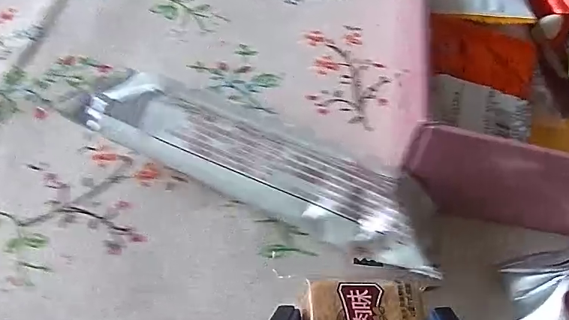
Input: If a divider is placed between the silver wrapper near (541, 285) and the long silver packet near (249, 156), on which side of it in the image does the silver wrapper near (541, 285) end up, left or right?
Output: right
Input: Is the strip of image to the left of the silver wrapper near (541, 285) narrower than the strip to its right?
Output: no
